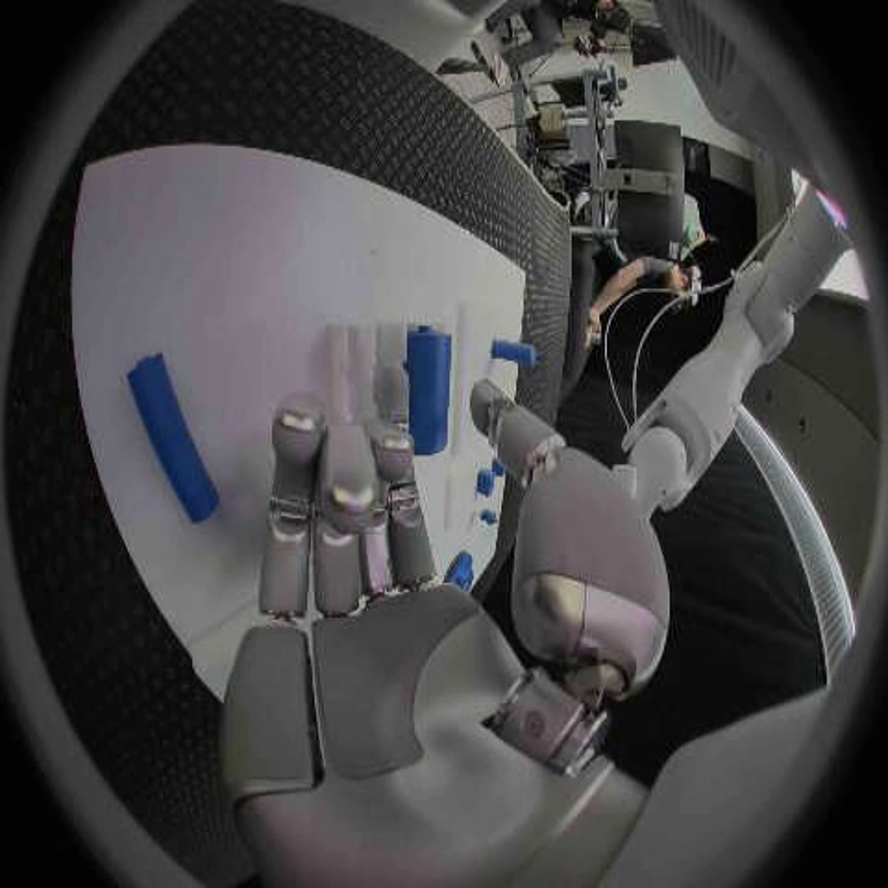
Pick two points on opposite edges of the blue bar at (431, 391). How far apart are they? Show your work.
Actual size ≈ 2.4 cm
Endpoints: (409, 391), (450, 391)
Apparent size = 450 - 409 = 41 px
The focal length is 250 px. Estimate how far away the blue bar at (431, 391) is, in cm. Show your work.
Distance from the camera = focal length * actual size / apparent size = 250 * 2.4 / 41 = 14.6 cm
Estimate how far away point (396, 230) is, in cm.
12.2
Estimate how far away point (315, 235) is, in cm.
8.9
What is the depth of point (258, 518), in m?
0.096
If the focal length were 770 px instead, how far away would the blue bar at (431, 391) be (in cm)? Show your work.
Distance from the camera = focal length * actual size / apparent size = 770 * 2.4 / 41 = 45.1 cm
